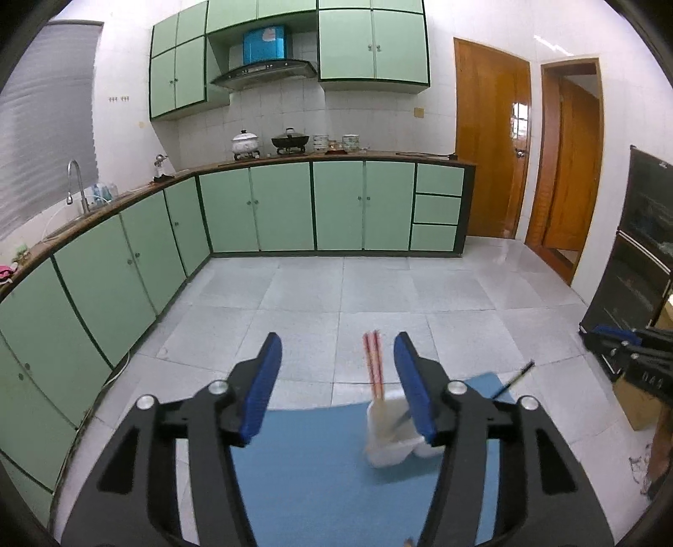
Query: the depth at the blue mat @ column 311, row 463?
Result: Close to 0.33 meters.
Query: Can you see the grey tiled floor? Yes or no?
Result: yes
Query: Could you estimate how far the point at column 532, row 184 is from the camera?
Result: Maybe 2.02 meters.
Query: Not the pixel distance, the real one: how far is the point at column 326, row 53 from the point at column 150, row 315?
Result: Around 2.09 meters, point to point.
